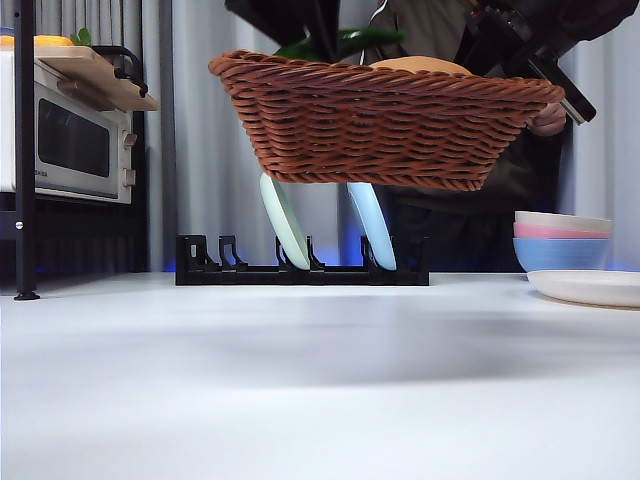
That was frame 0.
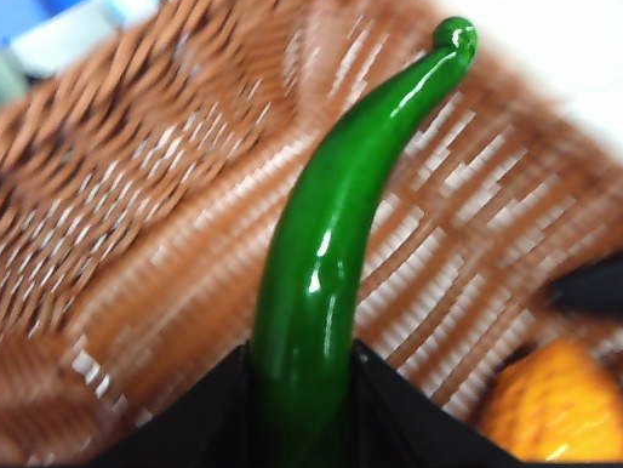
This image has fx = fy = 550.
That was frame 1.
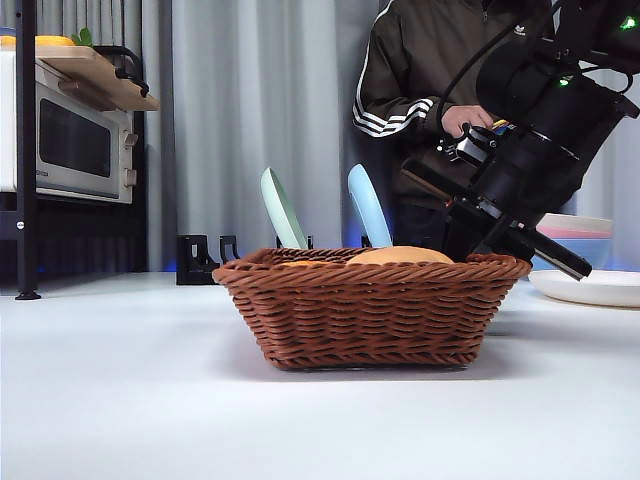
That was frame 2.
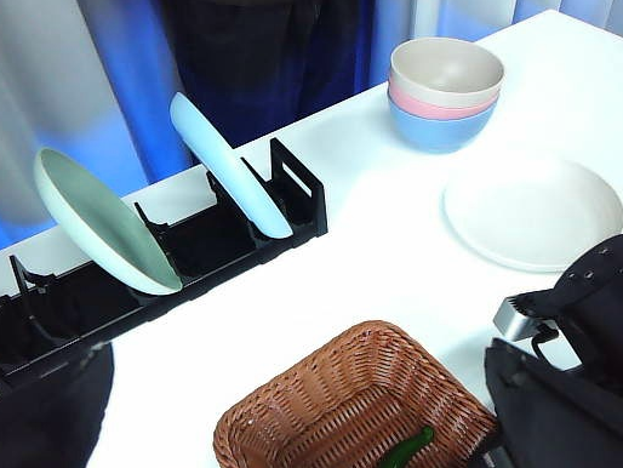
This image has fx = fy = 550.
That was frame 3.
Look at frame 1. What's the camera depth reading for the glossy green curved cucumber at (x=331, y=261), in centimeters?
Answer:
Around 10.9 centimetres.
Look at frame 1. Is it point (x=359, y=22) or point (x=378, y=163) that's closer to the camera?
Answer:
Point (x=378, y=163), by the look of it.
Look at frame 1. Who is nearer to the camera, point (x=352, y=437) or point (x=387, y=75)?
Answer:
Point (x=352, y=437) is closer to the camera.
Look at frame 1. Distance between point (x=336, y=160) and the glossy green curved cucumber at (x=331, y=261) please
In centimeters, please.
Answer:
Close to 2.3 centimetres.
